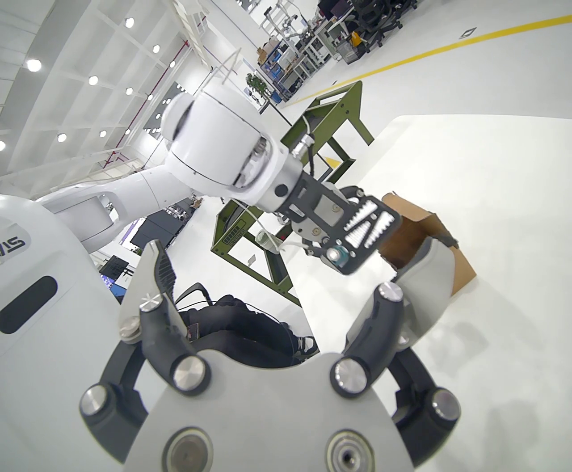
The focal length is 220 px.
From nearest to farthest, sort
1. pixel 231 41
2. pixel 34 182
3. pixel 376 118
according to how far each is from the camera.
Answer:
pixel 376 118
pixel 34 182
pixel 231 41

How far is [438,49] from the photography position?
190.3 cm

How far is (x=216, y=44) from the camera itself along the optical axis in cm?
542.1

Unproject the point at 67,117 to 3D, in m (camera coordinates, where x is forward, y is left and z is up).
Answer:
(4.209, 4.233, 2.359)

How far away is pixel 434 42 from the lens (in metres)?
2.043

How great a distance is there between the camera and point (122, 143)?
19.026 ft

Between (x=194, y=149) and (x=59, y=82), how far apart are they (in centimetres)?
561.0

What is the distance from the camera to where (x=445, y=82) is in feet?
5.160

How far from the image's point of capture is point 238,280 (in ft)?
7.808

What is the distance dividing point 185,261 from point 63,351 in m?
4.475

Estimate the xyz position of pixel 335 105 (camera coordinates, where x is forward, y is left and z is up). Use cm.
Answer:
(64.3, -19.6, 38.8)

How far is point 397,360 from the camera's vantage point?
0.261 feet

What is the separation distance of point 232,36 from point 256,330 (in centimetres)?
656.3

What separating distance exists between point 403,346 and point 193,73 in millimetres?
7585

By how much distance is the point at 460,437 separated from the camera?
0.705 feet

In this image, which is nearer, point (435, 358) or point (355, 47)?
point (435, 358)

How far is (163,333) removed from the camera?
69mm

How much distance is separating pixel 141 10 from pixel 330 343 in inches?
251.16

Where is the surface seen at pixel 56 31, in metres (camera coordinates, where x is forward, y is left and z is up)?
(2.853, 3.272, 3.069)

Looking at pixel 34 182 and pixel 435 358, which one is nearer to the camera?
pixel 435 358

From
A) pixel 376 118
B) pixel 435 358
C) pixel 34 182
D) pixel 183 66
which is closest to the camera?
pixel 435 358

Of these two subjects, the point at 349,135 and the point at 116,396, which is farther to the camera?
the point at 349,135

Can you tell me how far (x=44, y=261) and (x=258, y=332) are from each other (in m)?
0.895
